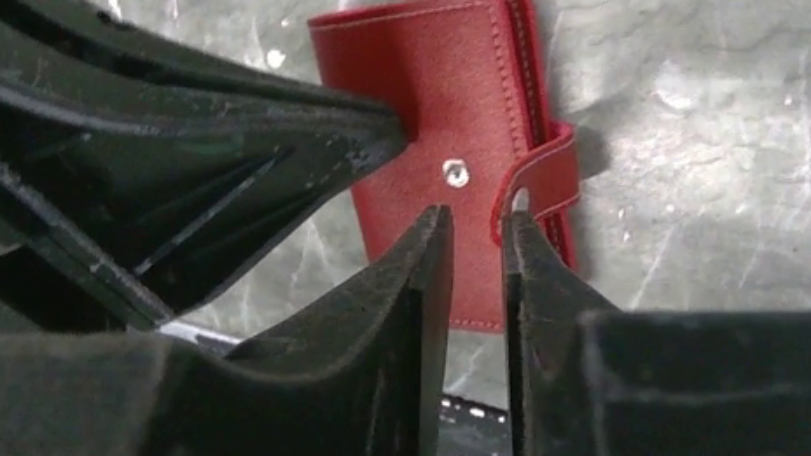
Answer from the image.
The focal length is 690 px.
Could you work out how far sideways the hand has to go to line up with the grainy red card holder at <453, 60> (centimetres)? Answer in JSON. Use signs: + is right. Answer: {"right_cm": -1}
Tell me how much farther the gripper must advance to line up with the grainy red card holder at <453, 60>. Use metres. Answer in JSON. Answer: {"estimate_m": 0.06}
